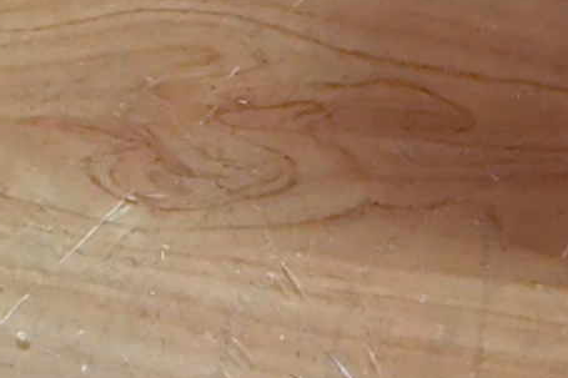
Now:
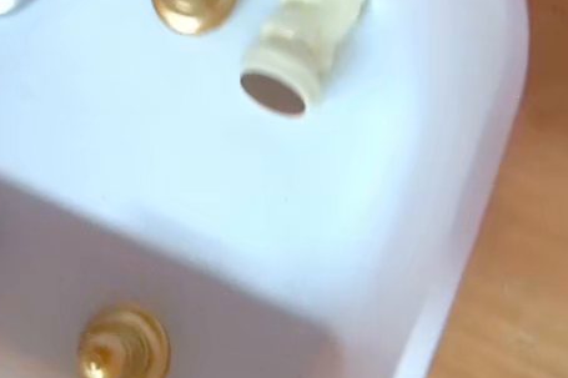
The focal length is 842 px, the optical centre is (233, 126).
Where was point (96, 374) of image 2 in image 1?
out of view
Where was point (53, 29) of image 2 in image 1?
out of view
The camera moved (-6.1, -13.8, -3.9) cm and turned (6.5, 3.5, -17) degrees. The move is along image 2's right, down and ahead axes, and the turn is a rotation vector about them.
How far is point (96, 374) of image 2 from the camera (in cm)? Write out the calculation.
In image 1: out of view, so can't triangulate
Depth by eye ~ 22.6 cm
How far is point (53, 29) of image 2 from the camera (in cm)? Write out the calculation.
In image 1: out of view, so can't triangulate
Depth by eye ~ 26.0 cm
